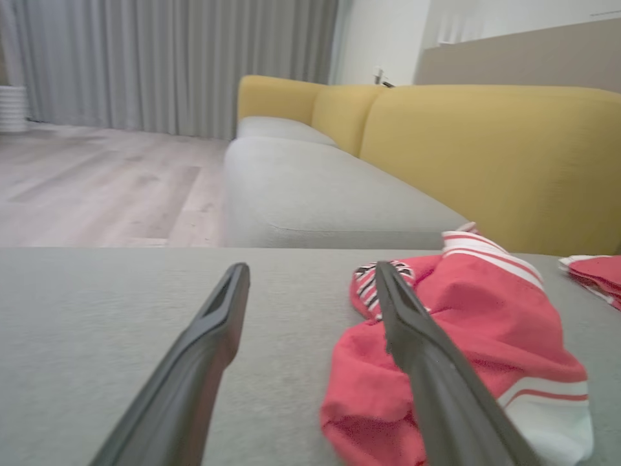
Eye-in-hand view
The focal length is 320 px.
Query: Which is farther away in this picture, pixel 142,158 or pixel 161,324?
A: pixel 161,324
B: pixel 142,158
Result: B
Query: is pixel 209,184 nearer to camera compared to pixel 98,33
A: No
B: Yes
Result: B
Query: In the actual world, pixel 98,33 is how far from pixel 142,158?
A: 3.6 feet
B: 5.5 feet
C: 12.8 feet
D: 8.3 feet
Result: B
Query: Is pixel 605,428 further away from the camera than pixel 240,103?
A: Yes
B: No
Result: B
Query: Guess how far pixel 233,411 is from the lens.
A: 2.6 feet
B: 0.6 feet
C: 1.3 feet
D: 5.4 feet
Result: B
